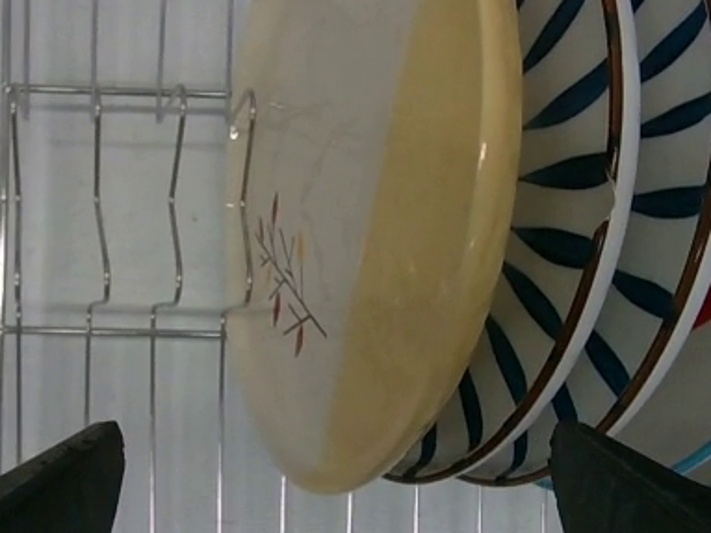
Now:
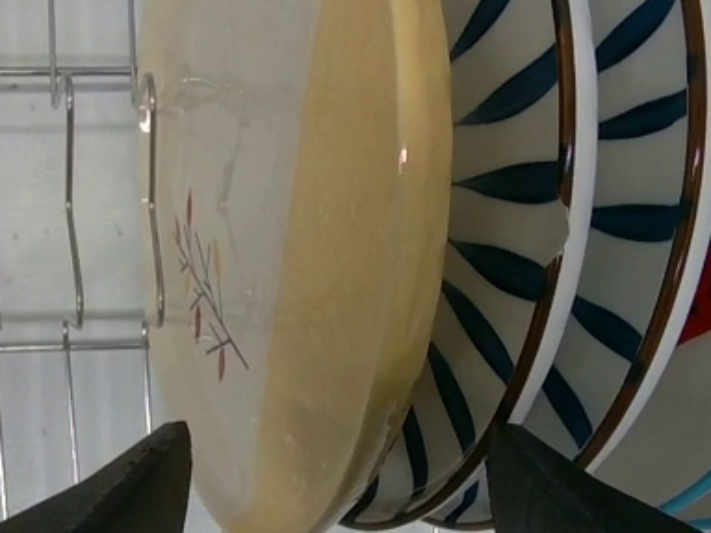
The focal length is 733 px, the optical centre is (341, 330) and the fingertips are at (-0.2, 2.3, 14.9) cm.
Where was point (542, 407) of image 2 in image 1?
[584, 364]
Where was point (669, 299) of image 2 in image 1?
[695, 262]
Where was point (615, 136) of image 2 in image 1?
[654, 134]
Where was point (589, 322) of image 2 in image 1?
[627, 290]
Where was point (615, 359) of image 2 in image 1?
[648, 318]
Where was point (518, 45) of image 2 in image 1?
[575, 61]
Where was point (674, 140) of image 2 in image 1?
[702, 132]
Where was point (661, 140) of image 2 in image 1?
[692, 134]
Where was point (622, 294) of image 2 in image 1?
[656, 263]
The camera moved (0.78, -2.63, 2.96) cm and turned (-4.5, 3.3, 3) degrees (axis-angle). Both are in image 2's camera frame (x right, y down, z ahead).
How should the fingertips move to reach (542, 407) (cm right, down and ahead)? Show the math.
Match in image 1: (584, 364)
Lens distortion: small
With the camera's turn undone = (584, 364) rotated by (4.5, -3.3, -3) degrees = (538, 295)
Parallax in y = 295 - 407 = -112 px
Pixels from centre = 295 - 330 = -35 px
Depth = (focal length * move down - pixels from centre * move ahead) / parallax = (733 * (-2.63) - (-35) * 2.96) / (-112) = (-1927.79 - (-103.6)) / (-112) = -1824.19 / (-112) = 16.3 cm
Right of the camera = (x - centre x) * depth / focal length = (542 - 341) * 16.3 / 733 = 4.5 cm
Down from the camera = (y - centre y) * depth / focal length = (407 - 330) * 16.3 / 733 = 1.7 cm
From the fingertips = (right, down, depth) - fingertips = (4.5, 1.7, 16.3) - (-0.2, 2.3, 14.9) = (4.7, -0.6, 1.4) cm
Would closing now pinch that exact spot? maybe
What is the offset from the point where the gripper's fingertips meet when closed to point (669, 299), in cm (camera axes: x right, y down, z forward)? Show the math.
Match in image 1: (695, 262)
Lens distortion: small
With the camera's turn undone = (695, 262) rotated by (4.5, -3.3, -3) degrees = (642, 189)
Parallax in y = 189 - 299 = -110 px
Pixels from centre = 189 - 330 = -141 px
Depth = (focal length * move down - pixels from centre * move ahead) / parallax = (733 * (-2.63) - (-141) * 2.96) / (-110) = (-1927.79 - (-417.36)) / (-110) = -1510.43 / (-110) = 13.7 cm
Right of the camera = (x - centre x) * depth / focal length = (669 - 341) * 13.7 / 733 = 6.1 cm
Down from the camera = (y - centre y) * depth / focal length = (299 - 330) * 13.7 / 733 = -0.6 cm
From the fingertips = (right, down, depth) - fingertips = (6.1, -0.6, 13.7) - (-0.2, 2.3, 14.9) = (6.3, -2.9, -1.2) cm
Would closing now pinch that exact spot? no
